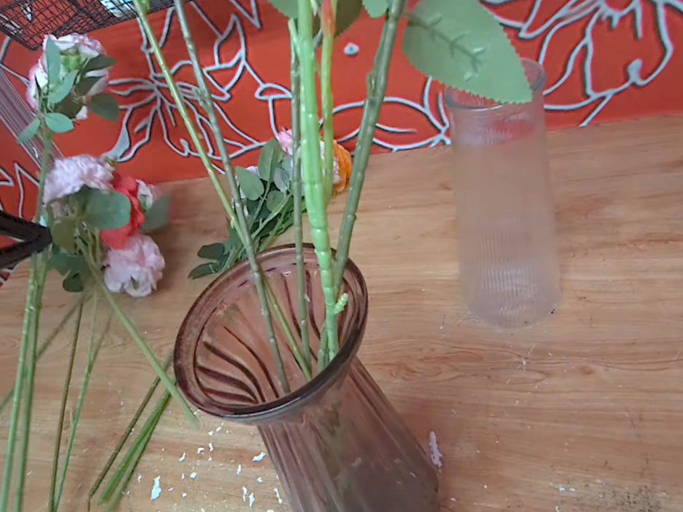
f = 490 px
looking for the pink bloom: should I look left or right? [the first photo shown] left
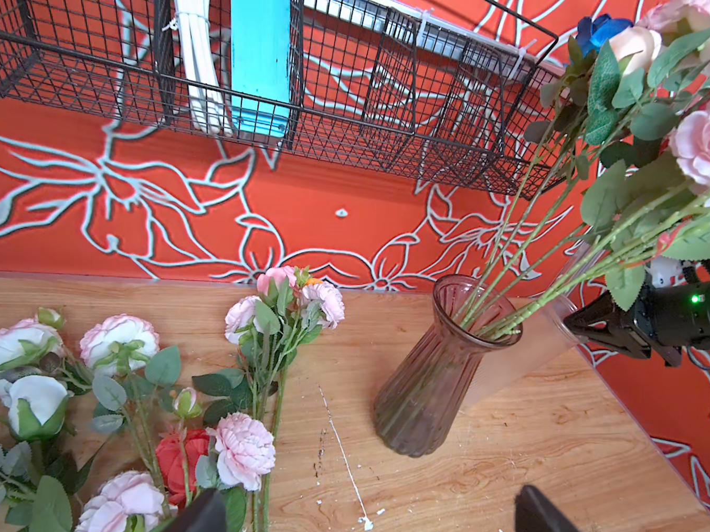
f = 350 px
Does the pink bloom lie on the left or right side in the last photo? left
